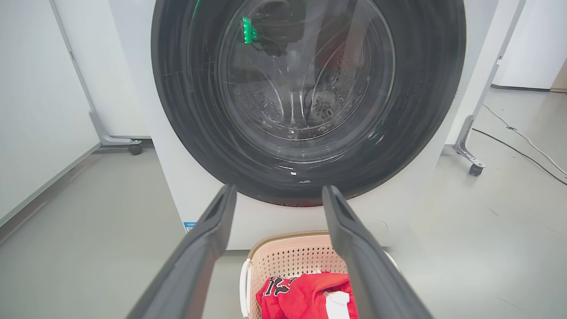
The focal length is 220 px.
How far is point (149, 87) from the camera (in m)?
0.35
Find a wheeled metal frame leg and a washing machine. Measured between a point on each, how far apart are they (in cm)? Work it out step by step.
Wheeled metal frame leg: at (459, 147), depth ≈ 105.0 cm
Washing machine: at (296, 89), depth ≈ 41.2 cm
Gap across the image ≈ 85.0 cm
Depth gap = 105.0 − 41.2 = 63.8 cm
Distance = √(gap across the image² + depth gap²) = √(85.0² + 63.8²) = 106.3 cm
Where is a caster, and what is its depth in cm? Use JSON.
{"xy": [475, 171], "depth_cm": 95.3}
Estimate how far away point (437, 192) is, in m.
0.84
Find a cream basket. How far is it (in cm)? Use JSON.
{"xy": [290, 255], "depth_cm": 50.0}
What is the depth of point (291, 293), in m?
0.40
